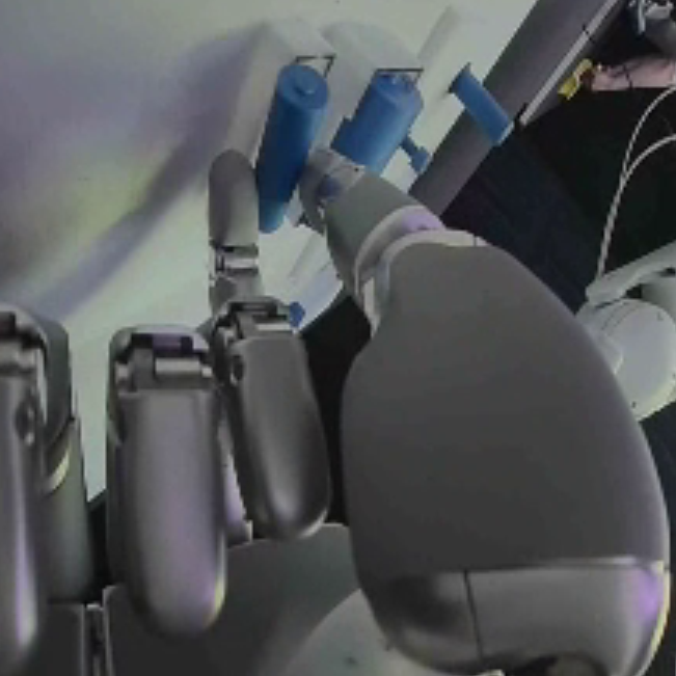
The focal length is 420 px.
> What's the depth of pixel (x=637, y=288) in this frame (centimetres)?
about 32.5 centimetres
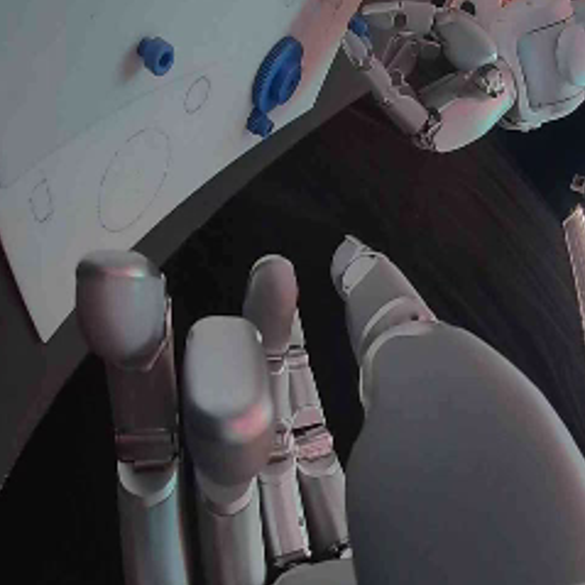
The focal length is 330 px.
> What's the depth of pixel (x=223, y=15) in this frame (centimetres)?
about 19.4 centimetres
